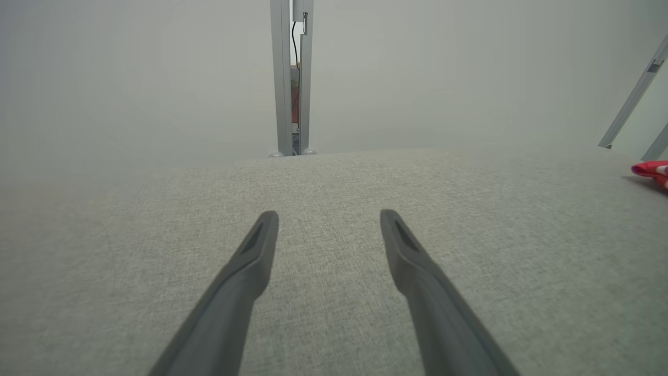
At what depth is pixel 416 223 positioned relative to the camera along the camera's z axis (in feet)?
0.60

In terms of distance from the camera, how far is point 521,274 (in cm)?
15.0

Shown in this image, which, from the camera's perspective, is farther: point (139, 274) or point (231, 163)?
point (231, 163)

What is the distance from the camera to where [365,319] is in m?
0.12

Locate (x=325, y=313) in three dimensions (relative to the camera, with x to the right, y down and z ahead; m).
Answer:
(-0.004, 0.054, 0.123)

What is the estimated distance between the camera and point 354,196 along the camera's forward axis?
21.1 centimetres

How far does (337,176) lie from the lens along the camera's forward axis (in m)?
0.24

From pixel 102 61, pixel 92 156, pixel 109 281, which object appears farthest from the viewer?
pixel 92 156

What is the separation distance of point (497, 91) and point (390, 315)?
0.70 metres

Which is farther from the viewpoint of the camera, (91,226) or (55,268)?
(91,226)

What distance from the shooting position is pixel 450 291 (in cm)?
6.9

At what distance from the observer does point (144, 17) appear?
374 mm

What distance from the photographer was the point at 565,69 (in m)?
0.63

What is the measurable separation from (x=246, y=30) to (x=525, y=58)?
631 millimetres

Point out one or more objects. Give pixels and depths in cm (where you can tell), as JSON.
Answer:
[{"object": "garment", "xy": [652, 169]}, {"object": "grey upright post", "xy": [290, 78], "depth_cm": 49.2}]

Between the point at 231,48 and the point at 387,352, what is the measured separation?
0.50 meters

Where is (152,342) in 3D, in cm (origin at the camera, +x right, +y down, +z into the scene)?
(-7.8, 6.1, 10.6)

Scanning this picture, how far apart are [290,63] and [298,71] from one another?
0.02 m
